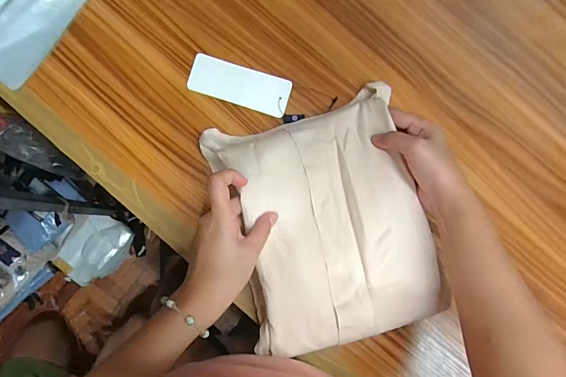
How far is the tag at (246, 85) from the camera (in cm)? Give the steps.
Endpoints: (190, 70), (288, 101)
Physical size ≈ 12.2 cm
Apparent size = sqrt((288 - 190)^2 + (101 - 70)^2) = 103 px
Focal length ≈ 380 px
Distance = focal length * physical size / apparent size = 380 * 12.2 / 103 = 45.0 cm
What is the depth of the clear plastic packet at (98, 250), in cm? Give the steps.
Endpoints: (112, 218), (77, 284)
Physical size ≈ 24.3 cm
Apparent size = sqrt((112 - 77)^2 + (284 - 218)^2) = 75 px
Distance = focal length * physical size / apparent size = 380 * 24.3 / 75 = 123.1 cm
